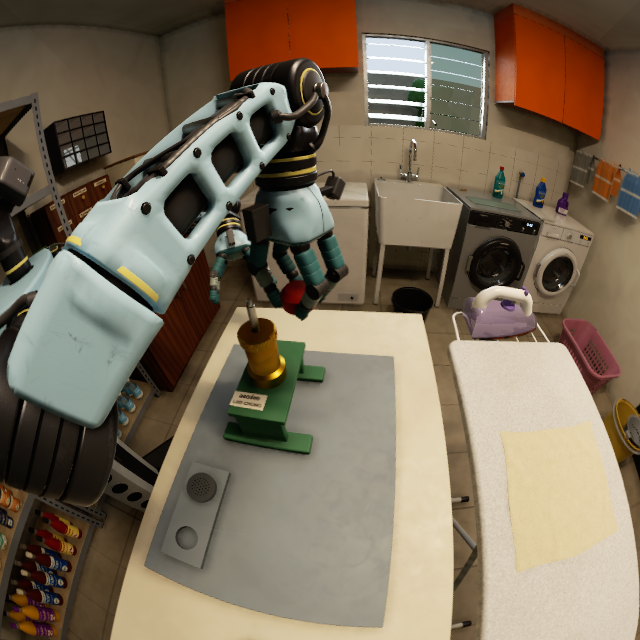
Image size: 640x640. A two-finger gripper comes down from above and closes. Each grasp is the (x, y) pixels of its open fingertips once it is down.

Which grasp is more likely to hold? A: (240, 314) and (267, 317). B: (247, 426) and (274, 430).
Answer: A

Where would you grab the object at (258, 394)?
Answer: [[242, 321], [264, 315]]

